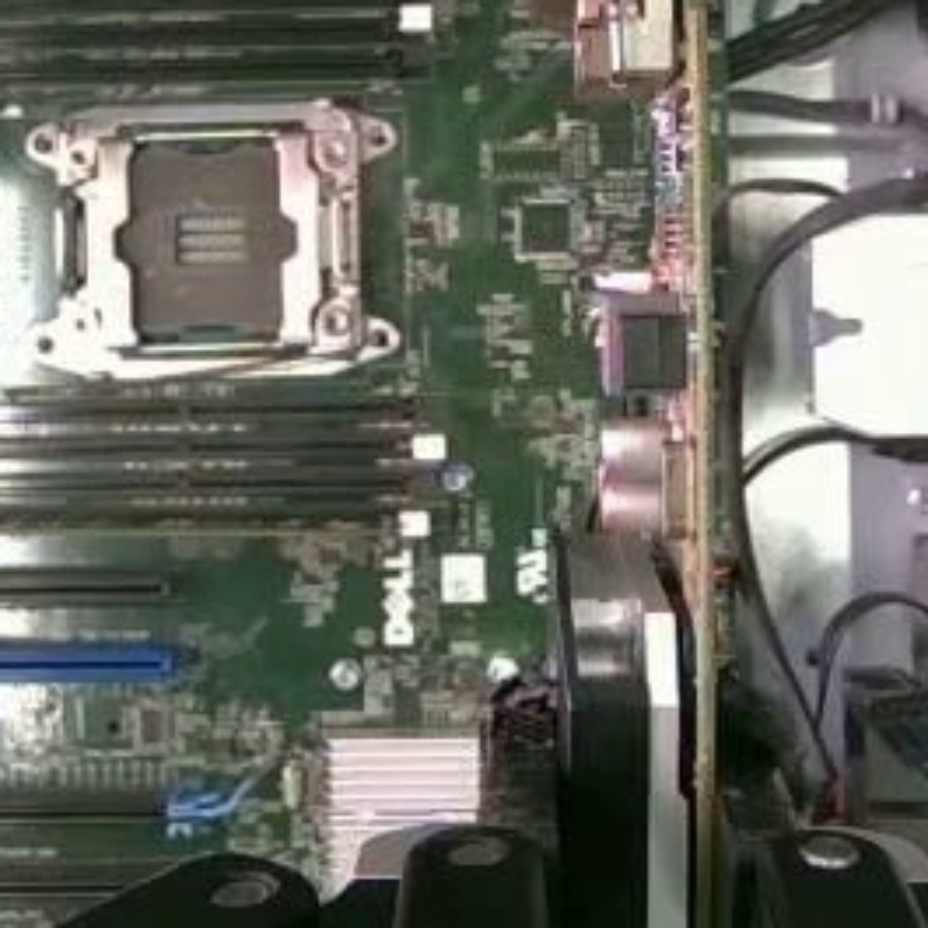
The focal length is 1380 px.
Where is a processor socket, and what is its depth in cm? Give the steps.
Position in the image: (208, 215)
Edges: (62, 242), (360, 237)
Size in the image = √((360 − 62)² + (242 − 237)²) = 298 px
Physical size ≈ 8.3 cm
Distance from the camera = focal length × physical size / size in the image = 1380 × 8.3 / 298 = 38.4 cm
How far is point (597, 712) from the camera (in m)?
0.13
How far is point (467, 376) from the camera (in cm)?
38.3
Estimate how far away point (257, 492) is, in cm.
38.1
